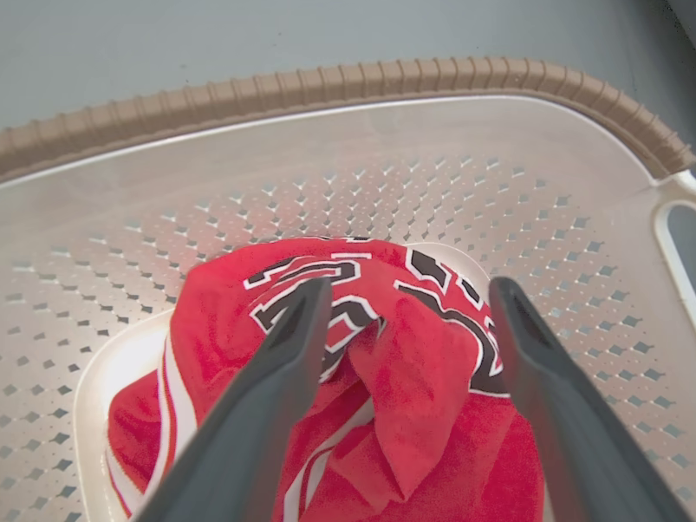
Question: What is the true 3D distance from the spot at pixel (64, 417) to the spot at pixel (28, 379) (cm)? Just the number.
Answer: 3.6

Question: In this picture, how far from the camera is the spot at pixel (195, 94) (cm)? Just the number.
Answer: 12.9

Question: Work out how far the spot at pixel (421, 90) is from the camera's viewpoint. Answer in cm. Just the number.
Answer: 14.3

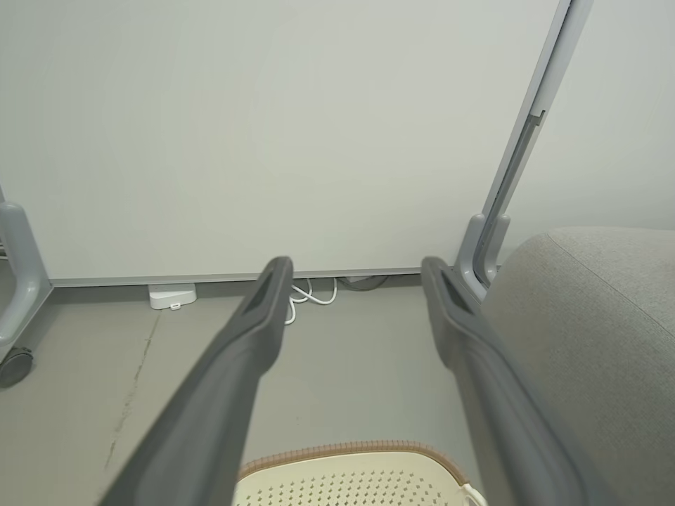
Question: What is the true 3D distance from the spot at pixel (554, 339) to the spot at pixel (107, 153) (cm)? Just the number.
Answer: 78.0

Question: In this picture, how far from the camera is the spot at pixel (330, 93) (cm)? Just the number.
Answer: 60.5

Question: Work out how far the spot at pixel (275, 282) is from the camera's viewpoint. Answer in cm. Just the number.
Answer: 9.3

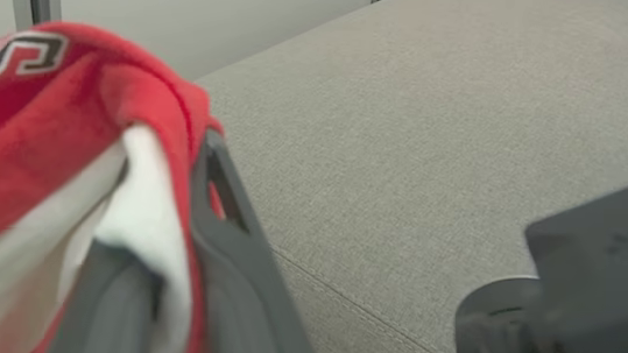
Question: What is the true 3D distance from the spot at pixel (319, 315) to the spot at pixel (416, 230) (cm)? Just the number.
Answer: 9.9

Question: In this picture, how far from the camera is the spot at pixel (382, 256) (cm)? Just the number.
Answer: 44.1

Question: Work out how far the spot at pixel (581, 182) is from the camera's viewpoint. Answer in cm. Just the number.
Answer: 53.4

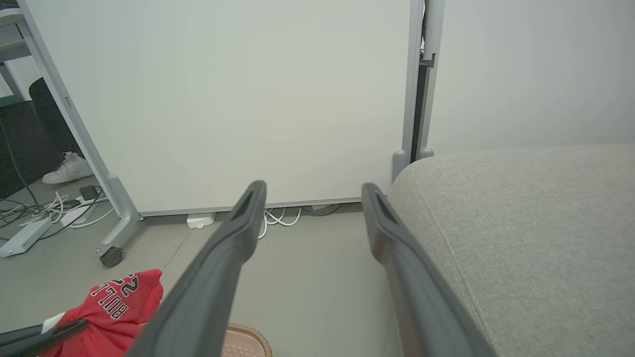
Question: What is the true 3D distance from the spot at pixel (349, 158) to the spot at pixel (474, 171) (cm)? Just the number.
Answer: 40.4

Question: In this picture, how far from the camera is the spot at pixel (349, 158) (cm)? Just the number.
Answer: 74.2

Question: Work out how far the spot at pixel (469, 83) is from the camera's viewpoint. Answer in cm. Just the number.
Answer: 61.7

